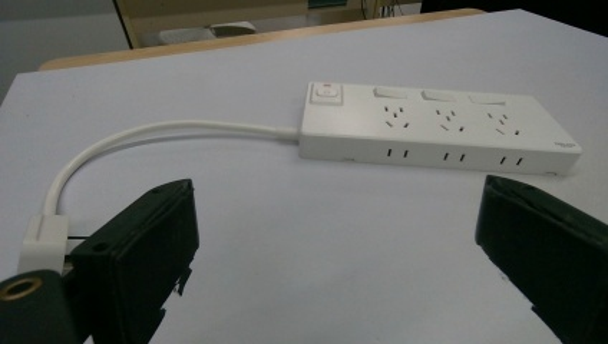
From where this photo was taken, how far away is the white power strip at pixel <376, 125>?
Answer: Somewhere near 24.7 cm.
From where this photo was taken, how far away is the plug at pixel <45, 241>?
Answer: Somewhere near 14.6 cm.
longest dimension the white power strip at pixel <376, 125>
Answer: Best guess, 21.1 cm.
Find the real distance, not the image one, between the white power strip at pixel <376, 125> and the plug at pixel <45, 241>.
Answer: Roughly 21.7 cm in a straight line.
